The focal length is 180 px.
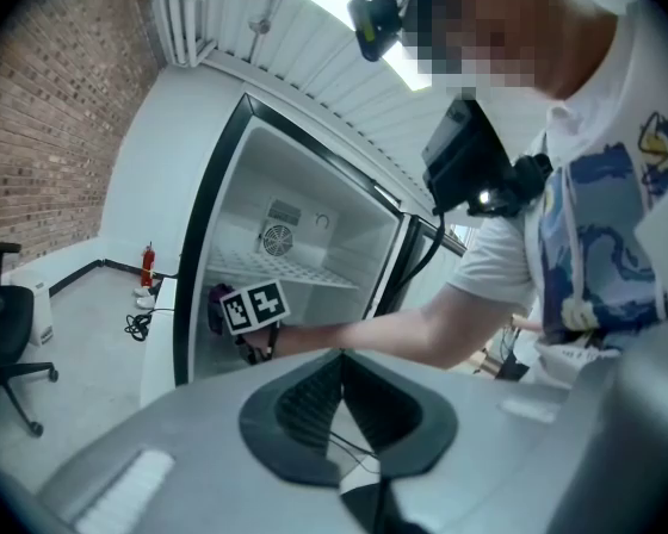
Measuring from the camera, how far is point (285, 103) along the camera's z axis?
6.019ft

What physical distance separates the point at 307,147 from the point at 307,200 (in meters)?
0.255

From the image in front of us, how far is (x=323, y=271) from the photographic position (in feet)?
1.647

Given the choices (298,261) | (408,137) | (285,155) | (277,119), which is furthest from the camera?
(408,137)

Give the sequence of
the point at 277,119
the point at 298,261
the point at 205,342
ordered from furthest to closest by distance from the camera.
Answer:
the point at 298,261 > the point at 205,342 > the point at 277,119

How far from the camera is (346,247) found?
0.496m

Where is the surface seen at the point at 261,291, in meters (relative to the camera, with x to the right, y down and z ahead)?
(-0.111, 0.038, 0.267)

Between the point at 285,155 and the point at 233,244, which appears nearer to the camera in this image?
the point at 285,155

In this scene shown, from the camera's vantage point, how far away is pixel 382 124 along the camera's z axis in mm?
1992

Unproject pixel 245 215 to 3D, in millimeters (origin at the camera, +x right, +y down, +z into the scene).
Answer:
(-201, -116, 375)

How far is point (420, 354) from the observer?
0.692 feet

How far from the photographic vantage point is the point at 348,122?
2.175 metres

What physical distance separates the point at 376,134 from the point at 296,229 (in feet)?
8.788

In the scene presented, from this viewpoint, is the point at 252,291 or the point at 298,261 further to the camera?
the point at 298,261

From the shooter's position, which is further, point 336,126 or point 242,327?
point 336,126

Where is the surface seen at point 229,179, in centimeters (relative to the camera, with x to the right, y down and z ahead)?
(-11.7, -9.7, 17.4)

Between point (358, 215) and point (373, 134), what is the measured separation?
8.684 ft

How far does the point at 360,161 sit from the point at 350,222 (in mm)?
2883

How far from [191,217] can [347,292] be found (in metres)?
0.381

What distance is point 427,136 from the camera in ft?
6.081

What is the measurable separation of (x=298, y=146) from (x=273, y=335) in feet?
0.905

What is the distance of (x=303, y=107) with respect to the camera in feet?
6.169

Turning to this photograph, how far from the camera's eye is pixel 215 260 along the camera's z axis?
264mm
